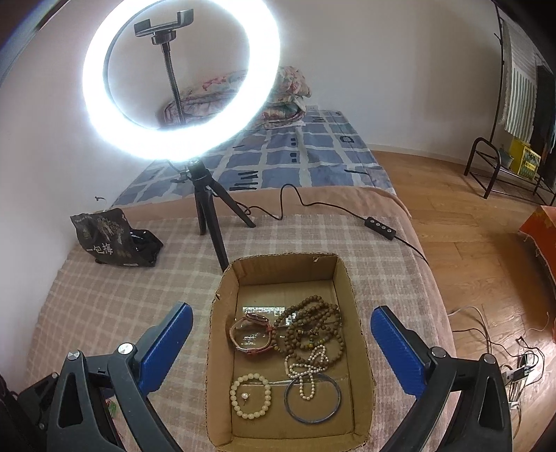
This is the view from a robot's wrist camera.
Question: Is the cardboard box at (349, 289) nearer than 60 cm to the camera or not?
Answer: Yes.

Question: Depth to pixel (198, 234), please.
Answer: 45.8 cm.

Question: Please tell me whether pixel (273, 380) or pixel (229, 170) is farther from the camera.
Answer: Pixel (229, 170).

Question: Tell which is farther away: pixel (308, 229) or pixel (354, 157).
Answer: Pixel (354, 157).

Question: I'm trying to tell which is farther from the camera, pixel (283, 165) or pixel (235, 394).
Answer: Pixel (283, 165).

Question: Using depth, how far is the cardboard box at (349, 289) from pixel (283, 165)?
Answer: 52.2 cm.

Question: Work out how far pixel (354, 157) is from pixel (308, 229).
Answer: 43.7 cm.

